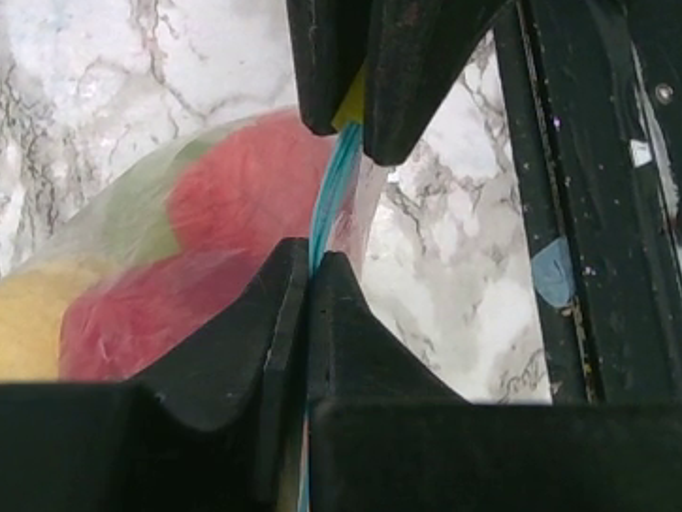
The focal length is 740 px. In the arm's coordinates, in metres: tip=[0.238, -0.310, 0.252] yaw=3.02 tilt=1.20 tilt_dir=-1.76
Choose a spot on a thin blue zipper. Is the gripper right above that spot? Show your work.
Thin blue zipper: at (336, 189)
Where the gripper would land: (251, 363)
Error right in the image ≈ 0.004 m
Error up in the image ≈ 0.012 m
Image right, in the arm's axes = (cos(yaw), sin(yaw)) = (cos(3.02), sin(3.02)) = (-0.993, 0.121)
Image up, in the arm's axes = (-sin(yaw), cos(yaw)) = (-0.121, -0.993)
Move = error right × image right + error up × image up = 0.004 × (-0.993, 0.121) + 0.012 × (-0.121, -0.993) = (-0.005, -0.011) m
Target = tip + move = (0.238, -0.310) + (-0.005, -0.011) = (0.233, -0.321) m
Length of the move = √((-0.005)² + (-0.011)²) = 0.012 m
Lined up (within 0.02 m)? 0.012 < 0.02, so yes
